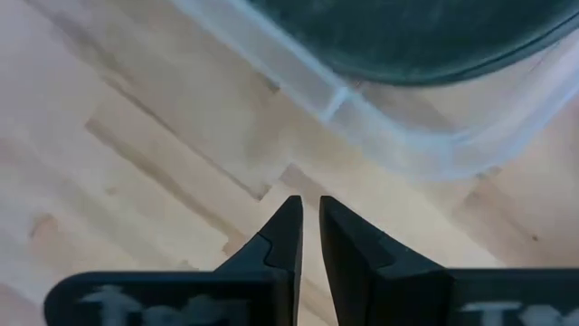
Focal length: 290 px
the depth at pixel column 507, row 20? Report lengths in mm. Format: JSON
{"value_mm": 211}

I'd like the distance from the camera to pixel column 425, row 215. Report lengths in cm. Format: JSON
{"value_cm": 24.4}

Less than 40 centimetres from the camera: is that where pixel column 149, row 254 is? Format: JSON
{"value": true}

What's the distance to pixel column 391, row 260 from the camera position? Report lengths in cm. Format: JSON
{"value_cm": 6.3}

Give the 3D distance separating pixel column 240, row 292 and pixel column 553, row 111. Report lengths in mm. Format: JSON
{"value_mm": 285}

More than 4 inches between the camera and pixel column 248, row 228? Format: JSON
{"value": true}

